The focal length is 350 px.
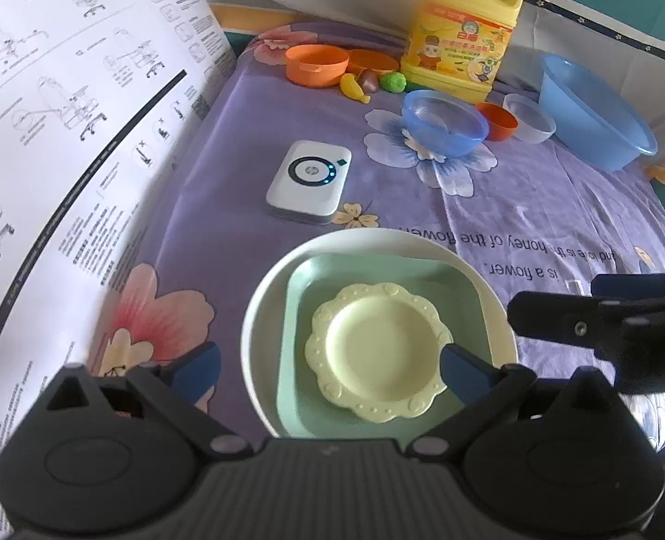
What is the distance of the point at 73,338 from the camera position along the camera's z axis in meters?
0.211

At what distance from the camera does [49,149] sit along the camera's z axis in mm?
209

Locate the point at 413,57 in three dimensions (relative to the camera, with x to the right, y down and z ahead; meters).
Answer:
(0.119, -0.310, 0.423)

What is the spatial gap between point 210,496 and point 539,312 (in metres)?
0.123

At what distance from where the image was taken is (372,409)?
7.63 inches

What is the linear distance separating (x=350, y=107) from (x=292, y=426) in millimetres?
374

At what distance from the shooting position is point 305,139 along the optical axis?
35.7cm

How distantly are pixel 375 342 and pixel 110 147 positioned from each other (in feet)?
0.989

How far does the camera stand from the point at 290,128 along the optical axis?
1.201 ft

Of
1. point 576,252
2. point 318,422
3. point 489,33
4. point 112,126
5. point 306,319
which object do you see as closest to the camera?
point 318,422

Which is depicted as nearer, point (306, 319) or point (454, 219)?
point (306, 319)

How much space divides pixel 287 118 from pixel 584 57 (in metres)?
0.626

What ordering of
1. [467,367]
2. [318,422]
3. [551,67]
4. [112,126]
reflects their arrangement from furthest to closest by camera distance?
1. [551,67]
2. [112,126]
3. [318,422]
4. [467,367]

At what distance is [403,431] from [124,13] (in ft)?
1.738

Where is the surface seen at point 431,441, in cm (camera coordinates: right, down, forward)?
(2.1, 3.6, 6.3)

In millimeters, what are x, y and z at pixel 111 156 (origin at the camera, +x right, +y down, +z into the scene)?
(-215, -109, 270)

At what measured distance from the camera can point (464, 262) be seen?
0.258 meters

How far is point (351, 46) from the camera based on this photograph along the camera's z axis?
49.4 centimetres

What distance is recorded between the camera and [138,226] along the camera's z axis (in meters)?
0.292

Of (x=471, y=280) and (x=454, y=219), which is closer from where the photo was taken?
(x=471, y=280)

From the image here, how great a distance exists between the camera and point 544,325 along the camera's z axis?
0.110 meters

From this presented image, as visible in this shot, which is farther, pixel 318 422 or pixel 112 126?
pixel 112 126

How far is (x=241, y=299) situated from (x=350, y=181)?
159 millimetres
